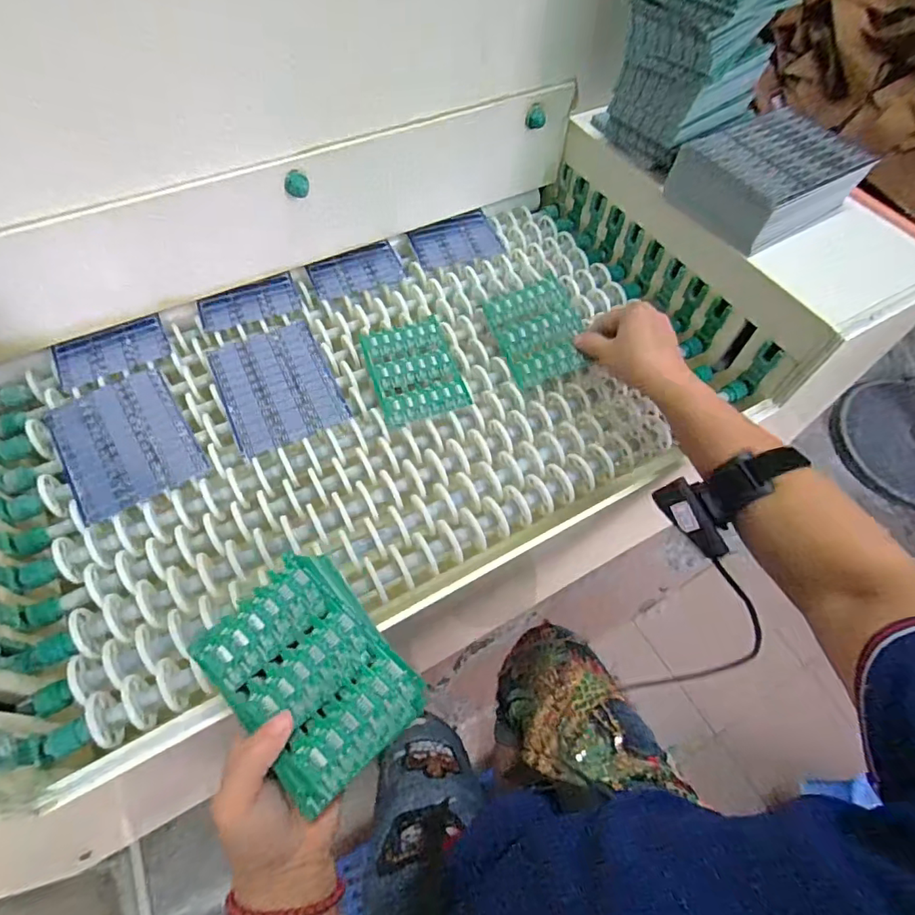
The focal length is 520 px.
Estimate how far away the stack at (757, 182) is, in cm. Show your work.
Opposite edges: (699, 139), (822, 221)
Real size ≈ 15.0 cm
Size in the image = √((822 − 699)² + (221 − 139)²) = 148 px
Distance from the camera = focal length × real size / size in the image = 520 × 15.0 / 148 = 52.7 cm
